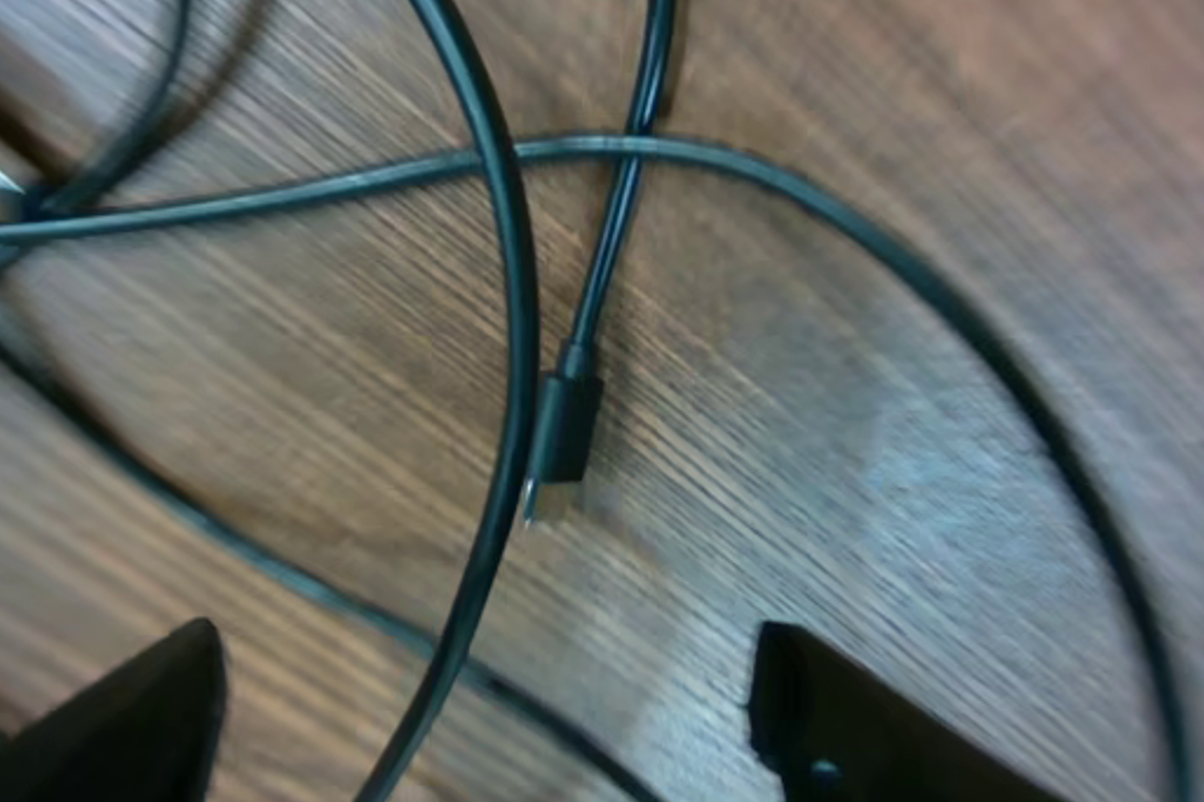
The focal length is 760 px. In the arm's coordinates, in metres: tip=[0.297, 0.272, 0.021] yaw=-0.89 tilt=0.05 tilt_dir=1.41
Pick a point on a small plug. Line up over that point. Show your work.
Small plug: at (571, 385)
Going straight down, the gripper lands at: (506, 518)
Offset right in the picture ≈ 0.010 m
Offset up in the picture ≈ 0.025 m
Picture right, in the arm's axes = (cos(yaw), sin(yaw)) = (cos(-0.89), sin(-0.89)) = (0.629, -0.777)
Picture up, in the arm's axes = (-sin(yaw), cos(yaw)) = (0.777, 0.629)
Move = offset right * picture right + offset up * picture up = 0.010 * (0.629, -0.777) + 0.025 * (0.777, 0.629) = (0.026, 0.008) m
Target = tip + move = (0.297, 0.272) + (0.026, 0.008) = (0.323, 0.280) m
Distance to move = sqrt(0.026^2 + 0.008^2) = 0.027 m
Lined up before moving (within 0.02 m)? 0.027 >= 0.02, so no
